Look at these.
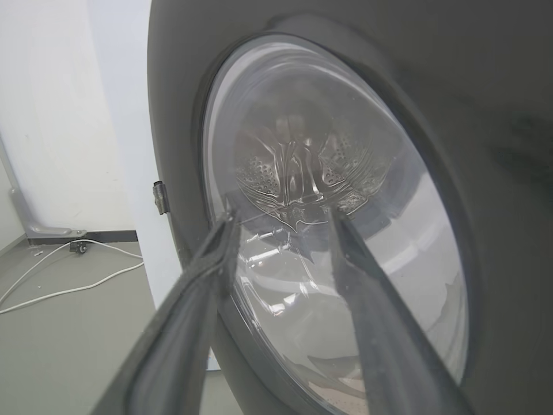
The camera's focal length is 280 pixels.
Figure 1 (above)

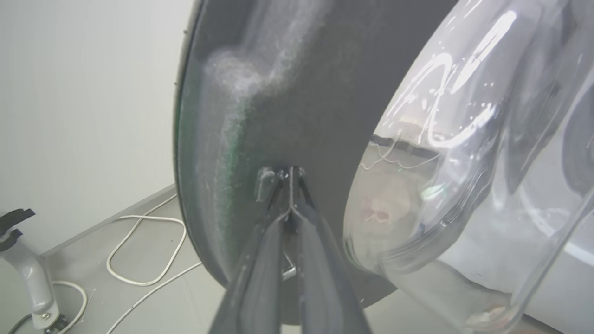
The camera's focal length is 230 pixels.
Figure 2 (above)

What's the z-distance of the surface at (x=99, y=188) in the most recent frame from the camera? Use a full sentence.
Along the camera's viewing axis, the surface at (x=99, y=188) in the most recent frame is 75.3 centimeters out.
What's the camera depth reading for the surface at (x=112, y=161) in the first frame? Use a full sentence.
Relative to the camera, the surface at (x=112, y=161) in the first frame sits at a depth of 98.9 centimeters.
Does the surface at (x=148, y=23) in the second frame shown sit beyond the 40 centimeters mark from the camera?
Yes.
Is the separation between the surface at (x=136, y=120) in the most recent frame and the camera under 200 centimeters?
Yes.
